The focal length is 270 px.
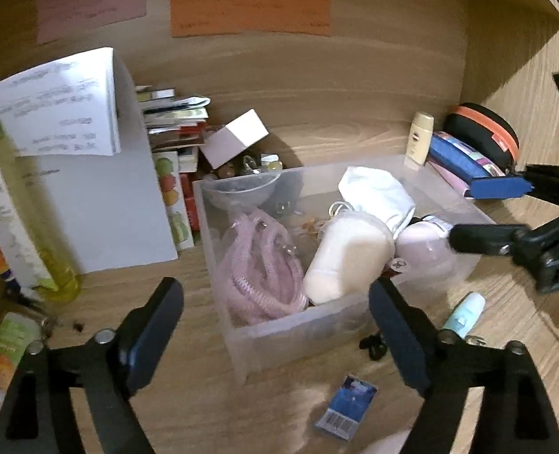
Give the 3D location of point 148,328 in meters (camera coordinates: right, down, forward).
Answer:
(-0.041, 0.033, 0.076)

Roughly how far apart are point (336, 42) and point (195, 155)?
249 mm

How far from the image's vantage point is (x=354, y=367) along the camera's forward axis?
18.5 cm

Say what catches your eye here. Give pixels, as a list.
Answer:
- clear bin (295, 332)

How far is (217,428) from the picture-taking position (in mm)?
147

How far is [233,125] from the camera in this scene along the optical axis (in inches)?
10.60

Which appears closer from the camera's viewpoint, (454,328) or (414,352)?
(414,352)

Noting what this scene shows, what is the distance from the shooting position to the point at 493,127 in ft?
1.05

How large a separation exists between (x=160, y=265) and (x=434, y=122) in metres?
0.52

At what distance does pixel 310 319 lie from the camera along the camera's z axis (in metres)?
0.14

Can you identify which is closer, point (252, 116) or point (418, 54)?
point (252, 116)

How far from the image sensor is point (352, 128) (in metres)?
0.40

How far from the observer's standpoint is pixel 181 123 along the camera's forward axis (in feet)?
0.68

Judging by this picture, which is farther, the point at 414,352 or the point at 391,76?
the point at 391,76

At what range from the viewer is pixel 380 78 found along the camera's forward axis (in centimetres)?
35.7

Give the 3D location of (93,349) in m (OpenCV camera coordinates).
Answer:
(-0.056, 0.038, 0.062)

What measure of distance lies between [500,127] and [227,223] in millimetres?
442

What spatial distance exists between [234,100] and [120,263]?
9.39 inches
